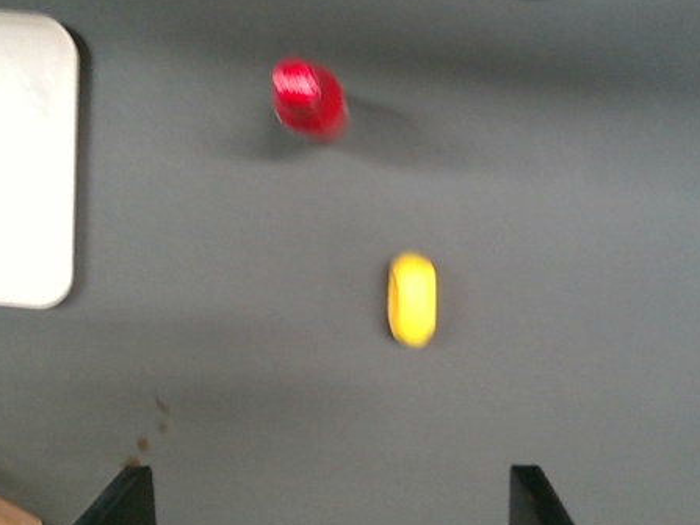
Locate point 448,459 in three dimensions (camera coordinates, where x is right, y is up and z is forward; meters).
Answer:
(0.099, -0.197, 0.597)

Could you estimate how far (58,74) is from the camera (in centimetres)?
55.7

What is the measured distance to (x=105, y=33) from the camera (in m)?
0.553

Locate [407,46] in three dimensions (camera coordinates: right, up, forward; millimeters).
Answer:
(53, 197, 550)

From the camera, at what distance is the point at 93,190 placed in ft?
1.873

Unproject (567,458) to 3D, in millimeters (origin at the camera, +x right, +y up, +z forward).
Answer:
(218, -196, 595)

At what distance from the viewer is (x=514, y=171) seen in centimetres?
56.2

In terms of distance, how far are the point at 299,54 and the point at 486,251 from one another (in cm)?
25.1

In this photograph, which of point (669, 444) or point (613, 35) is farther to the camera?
point (669, 444)

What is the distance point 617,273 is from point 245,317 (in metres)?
0.360

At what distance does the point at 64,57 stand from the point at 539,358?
52.6 cm

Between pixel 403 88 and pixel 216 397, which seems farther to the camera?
pixel 216 397

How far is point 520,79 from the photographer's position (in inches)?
21.72

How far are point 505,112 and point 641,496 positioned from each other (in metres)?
0.407

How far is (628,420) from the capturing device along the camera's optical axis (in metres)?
0.589

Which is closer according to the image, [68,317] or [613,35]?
[613,35]

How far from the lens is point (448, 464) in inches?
23.51

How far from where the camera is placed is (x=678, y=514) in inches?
23.61

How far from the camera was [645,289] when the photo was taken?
0.573 meters

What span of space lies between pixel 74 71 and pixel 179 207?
15.5 centimetres

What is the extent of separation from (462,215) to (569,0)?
0.216m
